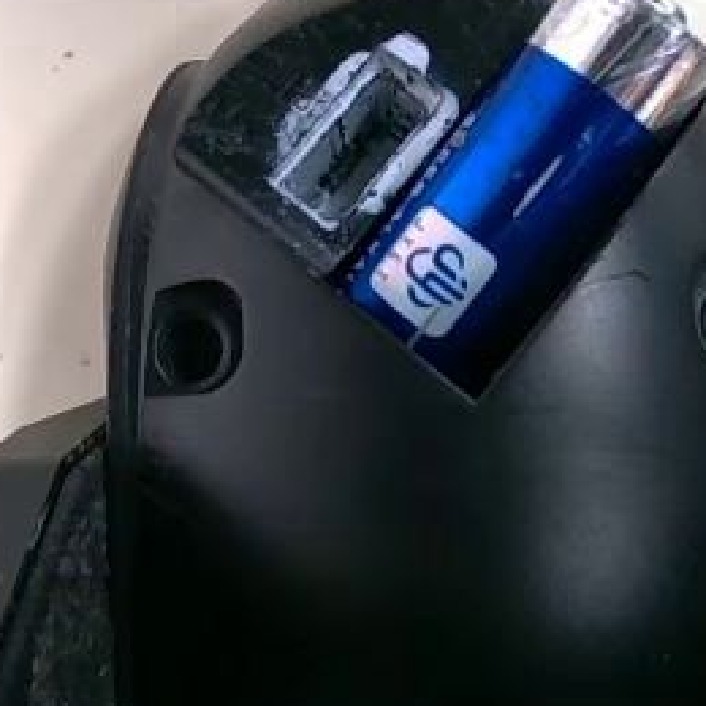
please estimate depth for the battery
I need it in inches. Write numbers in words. three inches
